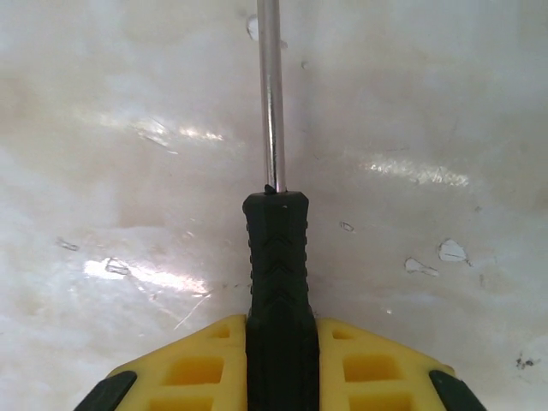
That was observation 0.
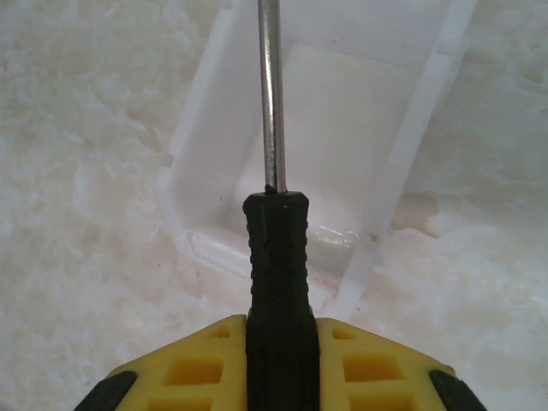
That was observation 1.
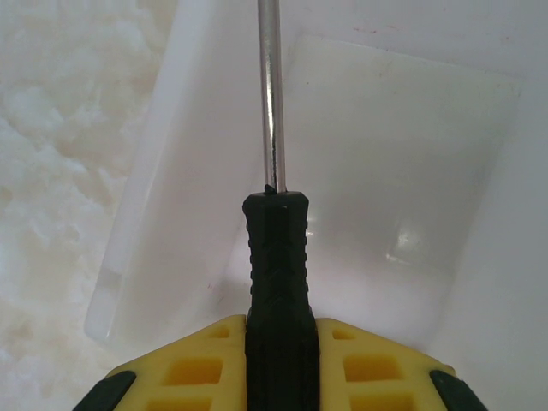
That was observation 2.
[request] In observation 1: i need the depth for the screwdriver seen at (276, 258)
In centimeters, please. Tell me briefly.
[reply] Somewhere near 7.7 centimetres.
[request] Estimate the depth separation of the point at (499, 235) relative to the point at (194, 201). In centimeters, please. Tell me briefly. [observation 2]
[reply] About 2.9 centimetres further away.
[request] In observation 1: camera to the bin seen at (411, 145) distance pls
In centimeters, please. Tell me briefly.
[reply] Somewhere near 14.5 centimetres.
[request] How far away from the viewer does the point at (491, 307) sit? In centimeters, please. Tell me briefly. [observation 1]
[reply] Looks like 19.8 centimetres.
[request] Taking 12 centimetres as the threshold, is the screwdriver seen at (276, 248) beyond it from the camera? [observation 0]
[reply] no
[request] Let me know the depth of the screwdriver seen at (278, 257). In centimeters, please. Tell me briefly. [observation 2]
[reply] Around 7.6 centimetres.
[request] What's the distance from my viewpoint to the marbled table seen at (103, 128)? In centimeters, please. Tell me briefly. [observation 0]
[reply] Approximately 9.7 centimetres.
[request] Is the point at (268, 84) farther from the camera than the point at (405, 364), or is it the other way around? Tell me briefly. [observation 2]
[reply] The point at (268, 84), I'd say.
